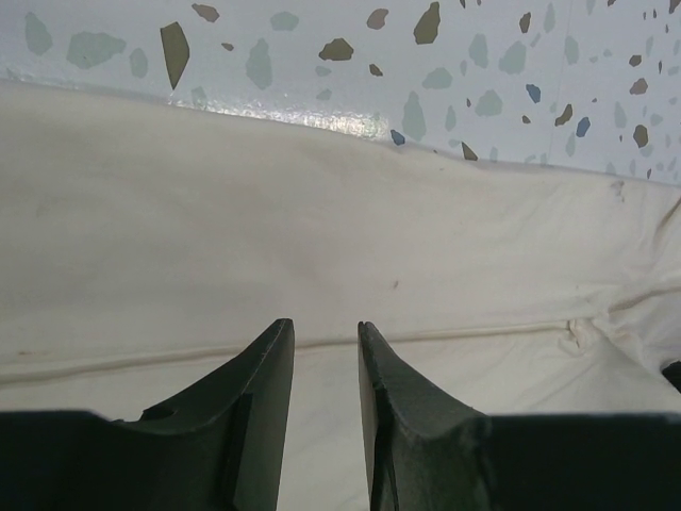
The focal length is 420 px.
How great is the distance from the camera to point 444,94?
0.244 meters

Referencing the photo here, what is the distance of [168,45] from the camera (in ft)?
0.590

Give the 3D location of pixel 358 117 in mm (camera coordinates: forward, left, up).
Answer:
(225, -6, 77)

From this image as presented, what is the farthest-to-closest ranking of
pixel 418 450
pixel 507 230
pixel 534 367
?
pixel 534 367 > pixel 507 230 > pixel 418 450

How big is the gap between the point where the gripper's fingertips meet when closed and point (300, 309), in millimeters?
90

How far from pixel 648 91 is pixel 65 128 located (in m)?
0.391

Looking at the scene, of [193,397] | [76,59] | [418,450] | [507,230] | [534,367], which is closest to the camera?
[418,450]

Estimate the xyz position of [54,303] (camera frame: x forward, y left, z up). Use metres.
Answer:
(0.184, 0.131, -0.020)

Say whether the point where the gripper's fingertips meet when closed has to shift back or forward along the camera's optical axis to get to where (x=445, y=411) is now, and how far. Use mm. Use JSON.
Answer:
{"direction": "back", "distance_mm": 77}

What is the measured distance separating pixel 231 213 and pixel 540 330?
0.256m

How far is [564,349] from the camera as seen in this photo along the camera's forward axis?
34.7cm

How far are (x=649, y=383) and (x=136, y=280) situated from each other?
486mm

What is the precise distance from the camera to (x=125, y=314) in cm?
19.7

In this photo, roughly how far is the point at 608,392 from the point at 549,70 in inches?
12.00

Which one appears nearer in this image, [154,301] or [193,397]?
[193,397]

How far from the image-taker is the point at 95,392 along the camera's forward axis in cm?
20.0

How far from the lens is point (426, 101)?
24.0 cm

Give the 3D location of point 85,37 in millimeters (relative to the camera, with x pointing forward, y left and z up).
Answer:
(167, 107, 90)

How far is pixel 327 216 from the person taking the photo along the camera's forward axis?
23.0cm

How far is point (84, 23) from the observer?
0.166m

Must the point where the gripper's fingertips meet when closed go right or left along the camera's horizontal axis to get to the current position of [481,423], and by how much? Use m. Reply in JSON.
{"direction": "right", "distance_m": 0.019}

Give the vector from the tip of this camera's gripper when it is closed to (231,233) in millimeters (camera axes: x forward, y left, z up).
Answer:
(62, 51, 37)

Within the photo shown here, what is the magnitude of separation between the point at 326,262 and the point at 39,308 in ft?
0.450

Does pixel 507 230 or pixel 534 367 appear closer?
pixel 507 230

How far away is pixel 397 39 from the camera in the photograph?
22.4cm

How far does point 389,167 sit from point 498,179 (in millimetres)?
80

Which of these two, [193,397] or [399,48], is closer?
[193,397]
